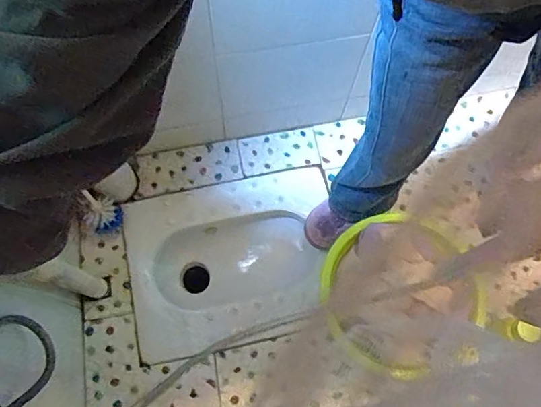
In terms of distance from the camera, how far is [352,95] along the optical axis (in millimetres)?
1152

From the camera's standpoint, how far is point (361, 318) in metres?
0.97

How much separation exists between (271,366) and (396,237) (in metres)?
0.42

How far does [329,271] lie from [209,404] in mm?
411

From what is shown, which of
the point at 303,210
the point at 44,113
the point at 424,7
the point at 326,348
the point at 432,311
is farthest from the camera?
the point at 303,210

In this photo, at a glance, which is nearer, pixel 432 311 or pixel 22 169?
pixel 22 169

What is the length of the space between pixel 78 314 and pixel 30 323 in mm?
327

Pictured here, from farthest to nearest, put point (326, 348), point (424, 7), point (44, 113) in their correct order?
point (326, 348), point (424, 7), point (44, 113)

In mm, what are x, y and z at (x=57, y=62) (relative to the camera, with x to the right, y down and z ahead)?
(-99, -65, 207)

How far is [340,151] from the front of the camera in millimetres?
1222

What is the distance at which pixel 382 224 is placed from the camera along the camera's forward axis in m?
1.04

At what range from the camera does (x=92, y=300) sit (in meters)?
1.08

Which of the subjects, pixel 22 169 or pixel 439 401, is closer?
pixel 22 169

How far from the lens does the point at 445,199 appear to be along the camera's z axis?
1.20 meters

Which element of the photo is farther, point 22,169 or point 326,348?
point 326,348

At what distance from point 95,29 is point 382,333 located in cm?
89.1

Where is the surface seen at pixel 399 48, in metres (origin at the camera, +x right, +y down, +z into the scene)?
(0.162, -0.195, 0.562)

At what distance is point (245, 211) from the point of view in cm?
119.7

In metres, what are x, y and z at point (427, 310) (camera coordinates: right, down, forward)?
(0.338, 0.230, 0.960)

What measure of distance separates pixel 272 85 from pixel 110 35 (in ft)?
2.87

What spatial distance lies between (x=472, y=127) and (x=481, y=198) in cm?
20.4

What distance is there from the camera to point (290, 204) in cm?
120.3

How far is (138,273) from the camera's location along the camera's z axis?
1.13 m
